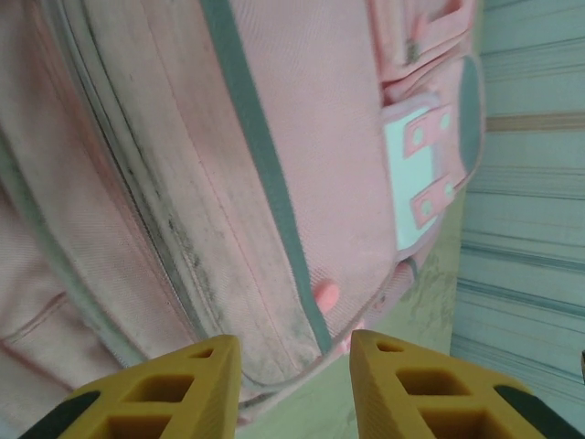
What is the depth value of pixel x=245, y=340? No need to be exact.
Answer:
6 in
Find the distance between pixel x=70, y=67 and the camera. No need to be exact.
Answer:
4 in
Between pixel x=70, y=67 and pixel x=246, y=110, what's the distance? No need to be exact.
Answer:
2 in
